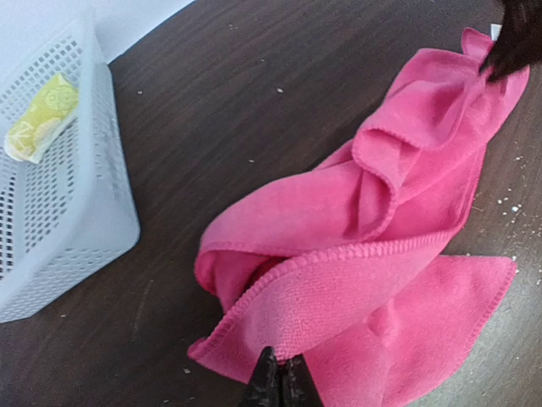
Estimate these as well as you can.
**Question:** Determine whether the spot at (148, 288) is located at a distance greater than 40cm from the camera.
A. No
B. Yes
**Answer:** A

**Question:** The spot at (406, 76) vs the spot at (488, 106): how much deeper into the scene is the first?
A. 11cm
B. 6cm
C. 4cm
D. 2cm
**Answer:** C

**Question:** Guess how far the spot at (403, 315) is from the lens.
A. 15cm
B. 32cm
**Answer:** A

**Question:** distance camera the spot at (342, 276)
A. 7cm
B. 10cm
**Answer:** B

